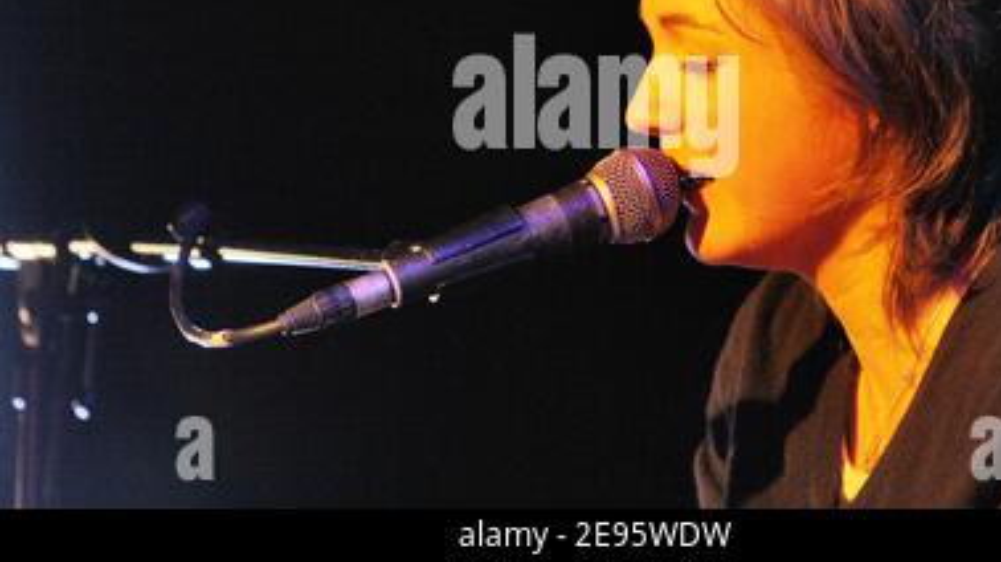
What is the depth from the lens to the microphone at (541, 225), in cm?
173.6
